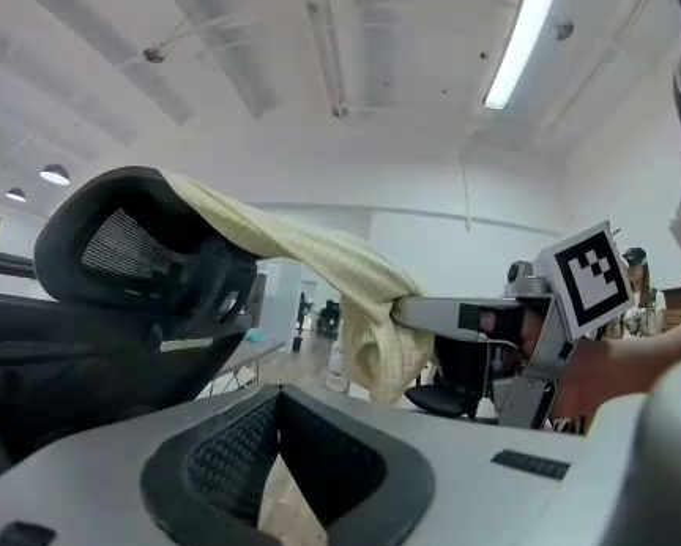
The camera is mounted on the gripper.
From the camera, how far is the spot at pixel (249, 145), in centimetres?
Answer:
I'd say 278.7 centimetres.
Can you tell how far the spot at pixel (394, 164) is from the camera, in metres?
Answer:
The depth is 2.595 metres.
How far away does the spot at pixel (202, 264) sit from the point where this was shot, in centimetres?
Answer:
Maybe 24.9 centimetres.
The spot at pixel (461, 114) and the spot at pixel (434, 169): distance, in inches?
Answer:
34.7 inches
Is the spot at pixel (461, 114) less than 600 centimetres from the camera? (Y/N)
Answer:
Y
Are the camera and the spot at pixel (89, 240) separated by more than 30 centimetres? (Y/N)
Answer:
N
